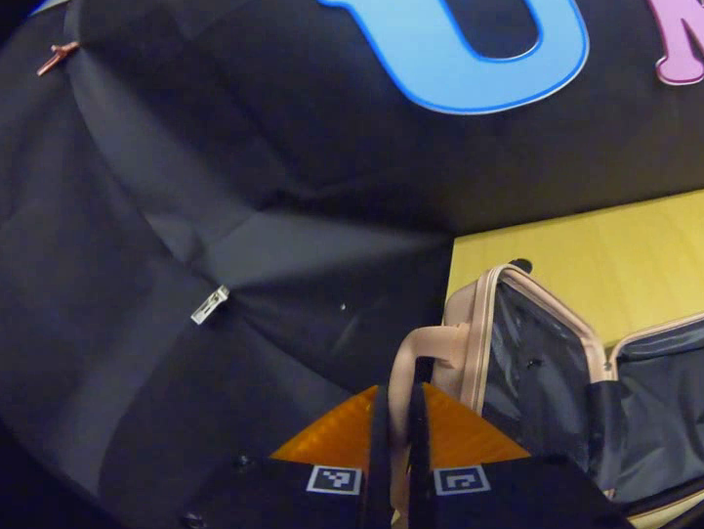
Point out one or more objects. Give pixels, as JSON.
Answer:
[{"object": "worktop", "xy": [685, 247]}, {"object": "suitcase", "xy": [617, 394]}]

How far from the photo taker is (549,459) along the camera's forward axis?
0.059m

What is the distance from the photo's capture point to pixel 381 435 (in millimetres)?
93

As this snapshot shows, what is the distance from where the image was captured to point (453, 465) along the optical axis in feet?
0.230

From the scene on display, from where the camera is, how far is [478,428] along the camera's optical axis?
3.50 inches

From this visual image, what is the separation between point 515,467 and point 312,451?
0.202ft

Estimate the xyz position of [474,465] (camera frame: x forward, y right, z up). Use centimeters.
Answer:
(6.7, 3.0, -6.6)

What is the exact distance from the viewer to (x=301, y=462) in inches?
3.06

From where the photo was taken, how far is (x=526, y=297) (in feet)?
0.571

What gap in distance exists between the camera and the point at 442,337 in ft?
0.495

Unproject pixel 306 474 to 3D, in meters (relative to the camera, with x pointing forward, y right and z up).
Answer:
(0.069, -0.017, -0.067)

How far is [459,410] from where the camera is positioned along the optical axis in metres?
0.104
